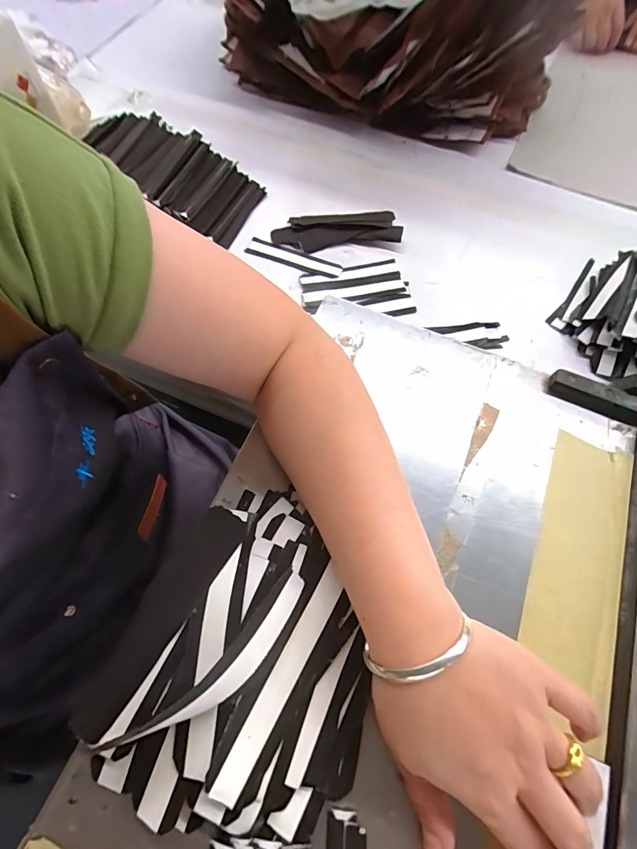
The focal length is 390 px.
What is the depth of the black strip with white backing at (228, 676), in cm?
20.4
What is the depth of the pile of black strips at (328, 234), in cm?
57.4
